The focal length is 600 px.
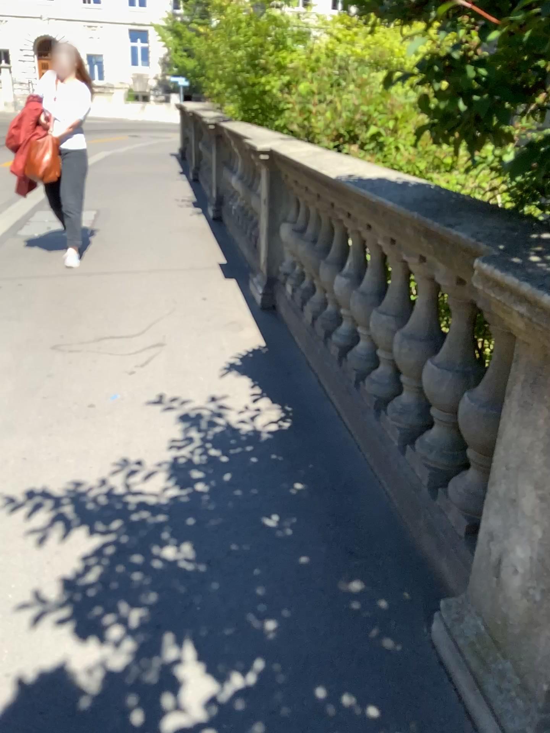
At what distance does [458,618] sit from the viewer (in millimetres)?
1525

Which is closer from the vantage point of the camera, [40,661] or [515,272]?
[515,272]

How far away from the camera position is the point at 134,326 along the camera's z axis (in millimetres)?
3740

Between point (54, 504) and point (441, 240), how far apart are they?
1595 millimetres

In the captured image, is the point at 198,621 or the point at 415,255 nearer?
the point at 198,621

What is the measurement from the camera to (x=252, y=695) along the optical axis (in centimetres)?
148

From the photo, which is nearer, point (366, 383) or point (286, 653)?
point (286, 653)

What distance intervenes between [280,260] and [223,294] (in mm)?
603

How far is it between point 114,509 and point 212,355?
1394 mm

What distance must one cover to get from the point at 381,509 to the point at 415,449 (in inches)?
10.5

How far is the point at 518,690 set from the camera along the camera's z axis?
4.25 feet

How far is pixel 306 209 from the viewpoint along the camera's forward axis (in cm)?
333

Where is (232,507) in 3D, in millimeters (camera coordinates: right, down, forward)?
(-159, 515, 2166)

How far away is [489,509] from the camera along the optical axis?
54.7 inches

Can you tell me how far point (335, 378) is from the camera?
2.83 meters

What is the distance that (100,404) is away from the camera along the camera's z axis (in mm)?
2846

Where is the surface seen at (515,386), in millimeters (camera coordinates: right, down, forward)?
(518, 48, 1296)

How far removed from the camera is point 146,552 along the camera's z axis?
6.37ft

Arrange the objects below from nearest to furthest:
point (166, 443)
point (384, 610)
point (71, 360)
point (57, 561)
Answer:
point (384, 610) → point (57, 561) → point (166, 443) → point (71, 360)

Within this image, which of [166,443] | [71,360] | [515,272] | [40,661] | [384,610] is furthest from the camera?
[71,360]

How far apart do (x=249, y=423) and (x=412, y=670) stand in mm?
1347

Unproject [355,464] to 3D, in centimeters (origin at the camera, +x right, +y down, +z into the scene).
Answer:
(32, 40, 243)

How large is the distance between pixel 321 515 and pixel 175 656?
733 millimetres
